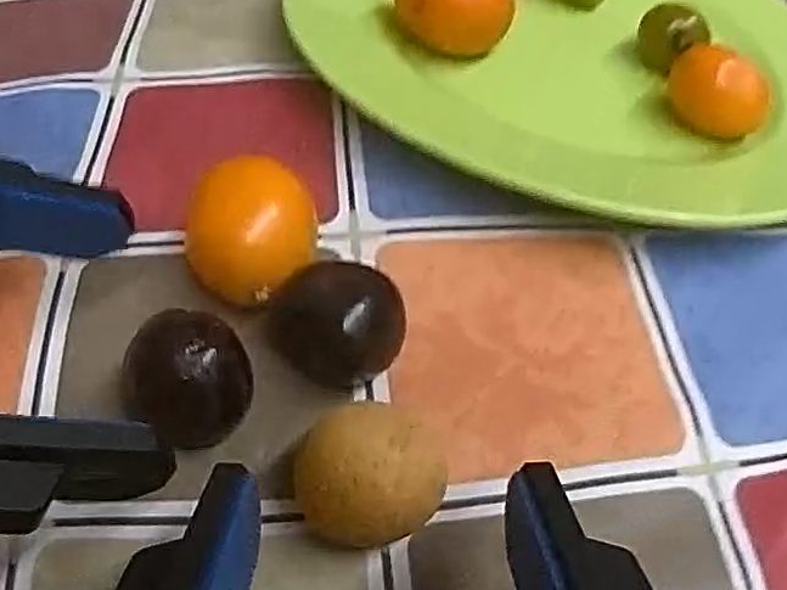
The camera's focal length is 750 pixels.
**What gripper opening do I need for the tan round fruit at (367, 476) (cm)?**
Maybe 3 cm.

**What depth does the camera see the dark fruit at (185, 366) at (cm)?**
The depth is 14 cm.

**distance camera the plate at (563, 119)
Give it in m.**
0.23 m or so.

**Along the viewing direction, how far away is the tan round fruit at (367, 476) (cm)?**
The depth is 13 cm.

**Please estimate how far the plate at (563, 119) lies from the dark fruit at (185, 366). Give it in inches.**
About 6 in.

